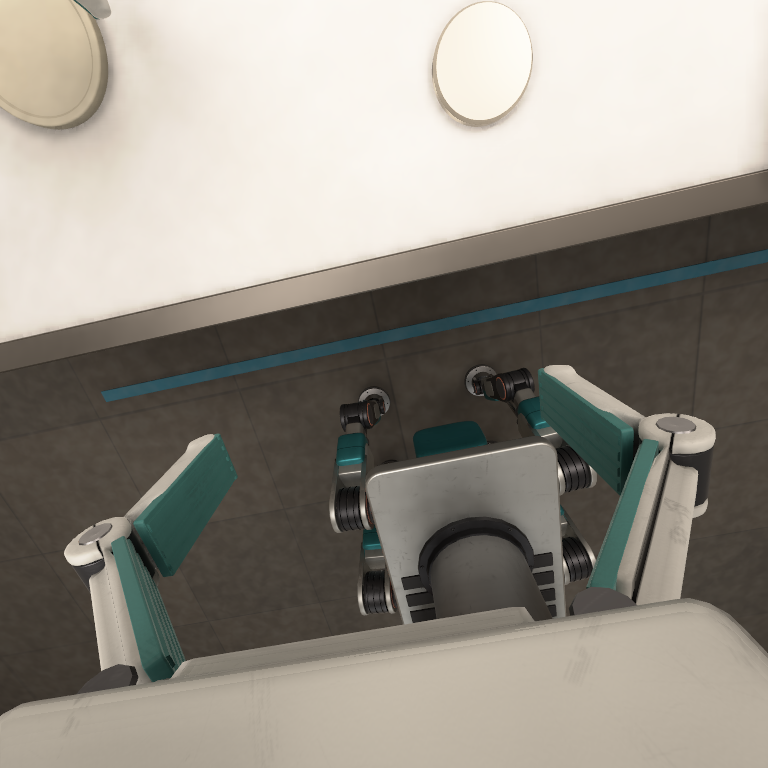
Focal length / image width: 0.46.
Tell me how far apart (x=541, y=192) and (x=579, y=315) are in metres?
0.853

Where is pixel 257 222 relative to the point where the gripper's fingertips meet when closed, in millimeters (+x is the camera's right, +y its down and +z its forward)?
(-106, -156, 146)

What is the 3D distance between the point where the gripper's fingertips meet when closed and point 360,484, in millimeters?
561

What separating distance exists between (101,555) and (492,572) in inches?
20.68

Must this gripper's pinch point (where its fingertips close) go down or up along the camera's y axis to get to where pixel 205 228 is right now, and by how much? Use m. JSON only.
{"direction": "up", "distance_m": 0.151}

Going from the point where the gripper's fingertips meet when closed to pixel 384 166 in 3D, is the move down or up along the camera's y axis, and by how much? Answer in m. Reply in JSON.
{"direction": "up", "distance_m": 0.196}

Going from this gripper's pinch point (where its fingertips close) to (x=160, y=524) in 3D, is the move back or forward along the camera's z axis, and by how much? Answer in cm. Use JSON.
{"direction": "back", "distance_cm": 4.7}

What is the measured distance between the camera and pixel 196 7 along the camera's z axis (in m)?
0.267

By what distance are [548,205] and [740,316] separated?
3.765ft

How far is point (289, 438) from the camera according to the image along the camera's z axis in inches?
46.49

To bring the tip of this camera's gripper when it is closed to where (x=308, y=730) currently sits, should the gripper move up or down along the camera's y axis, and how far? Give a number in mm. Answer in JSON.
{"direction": "down", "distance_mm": 19}

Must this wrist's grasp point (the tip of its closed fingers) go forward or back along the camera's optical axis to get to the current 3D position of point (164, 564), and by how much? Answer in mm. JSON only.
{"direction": "back", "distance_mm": 48}

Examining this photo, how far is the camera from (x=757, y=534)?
1.341 m

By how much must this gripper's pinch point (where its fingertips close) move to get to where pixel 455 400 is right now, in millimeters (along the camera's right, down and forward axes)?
(220, 32, 970)

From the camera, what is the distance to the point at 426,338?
3.516ft

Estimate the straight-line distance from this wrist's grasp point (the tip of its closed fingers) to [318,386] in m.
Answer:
0.968

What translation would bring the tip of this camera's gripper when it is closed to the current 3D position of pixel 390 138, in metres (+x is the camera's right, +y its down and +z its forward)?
(0.007, -0.214, 0.126)

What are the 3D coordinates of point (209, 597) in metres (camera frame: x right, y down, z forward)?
(-0.663, 0.811, 1.418)

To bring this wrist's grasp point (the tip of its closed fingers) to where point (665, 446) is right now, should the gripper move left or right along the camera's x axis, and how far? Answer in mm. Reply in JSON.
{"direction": "right", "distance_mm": 76}

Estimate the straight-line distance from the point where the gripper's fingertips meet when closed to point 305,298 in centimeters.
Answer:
20.0
